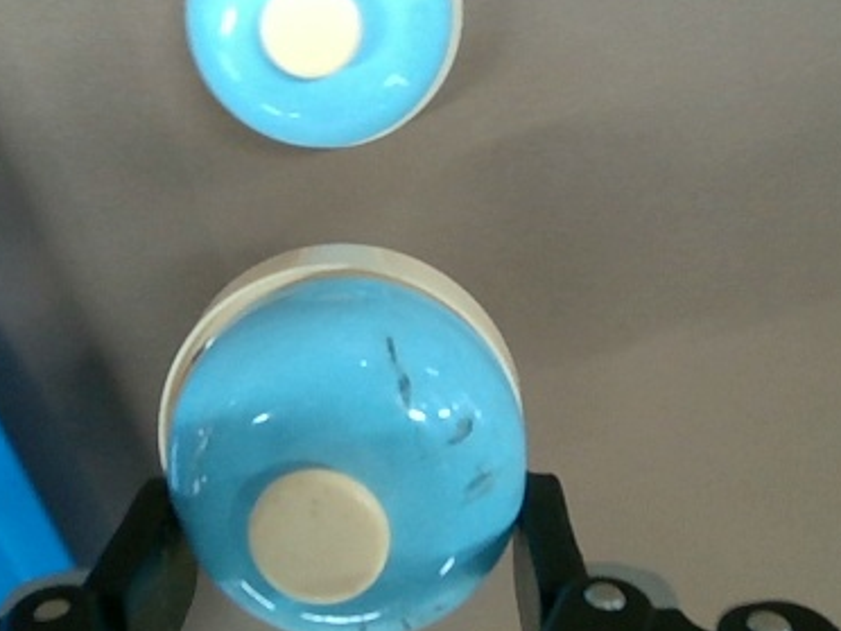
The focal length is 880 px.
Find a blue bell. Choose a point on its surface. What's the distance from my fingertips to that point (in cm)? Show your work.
Where the fingertips would meet: at (350, 514), depth ≈ 16.4 cm
Blue bell: at (344, 467), depth ≈ 11.8 cm
Forward = object depth − fingertip depth = 11.8 − 16.4 = -4.6 cm
Right of the fingertips ≈ 0.2 cm
Down from the fingertips ≈ -2.3 cm
Distance = √(forward² + right² + down²) = √((-4.6)² + 0.2² + (-2.3)²) = 5.1 cm
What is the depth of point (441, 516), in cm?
12.1
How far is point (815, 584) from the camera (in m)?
0.262
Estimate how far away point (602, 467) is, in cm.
24.9
